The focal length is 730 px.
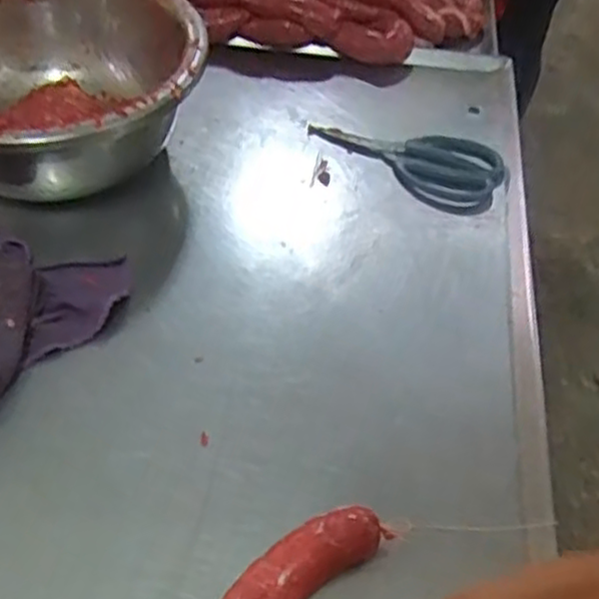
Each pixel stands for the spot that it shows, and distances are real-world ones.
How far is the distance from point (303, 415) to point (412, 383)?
9.6cm

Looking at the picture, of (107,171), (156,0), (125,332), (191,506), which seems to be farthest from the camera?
(156,0)

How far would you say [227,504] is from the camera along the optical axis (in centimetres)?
47.0

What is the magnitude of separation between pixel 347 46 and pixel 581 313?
1181mm

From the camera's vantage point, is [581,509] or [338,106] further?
[581,509]

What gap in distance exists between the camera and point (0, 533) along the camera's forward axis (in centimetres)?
43.8

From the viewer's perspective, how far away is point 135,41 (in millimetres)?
751

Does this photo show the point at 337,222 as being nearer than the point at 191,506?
No

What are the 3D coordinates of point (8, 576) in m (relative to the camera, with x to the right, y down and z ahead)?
(-0.180, 0.171, 0.420)

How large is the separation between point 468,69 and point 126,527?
2.154 ft

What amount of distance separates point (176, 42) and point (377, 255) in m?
0.295

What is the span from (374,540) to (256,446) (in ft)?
0.357

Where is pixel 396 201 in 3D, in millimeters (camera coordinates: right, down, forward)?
(89, -89, 712)

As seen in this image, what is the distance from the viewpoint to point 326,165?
0.737 metres

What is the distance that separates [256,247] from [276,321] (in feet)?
0.277

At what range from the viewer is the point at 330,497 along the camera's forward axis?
19.22 inches

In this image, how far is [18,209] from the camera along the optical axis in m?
0.657

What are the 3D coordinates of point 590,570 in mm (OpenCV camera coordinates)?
(135, 126, 337)

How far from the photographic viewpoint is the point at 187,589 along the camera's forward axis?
42.6 cm

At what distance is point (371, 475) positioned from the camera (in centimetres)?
51.1

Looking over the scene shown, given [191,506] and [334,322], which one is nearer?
[191,506]

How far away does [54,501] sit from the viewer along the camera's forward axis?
45.4 cm

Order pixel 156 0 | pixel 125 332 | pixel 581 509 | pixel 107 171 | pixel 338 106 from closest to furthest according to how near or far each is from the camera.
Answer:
pixel 125 332 < pixel 107 171 < pixel 156 0 < pixel 338 106 < pixel 581 509
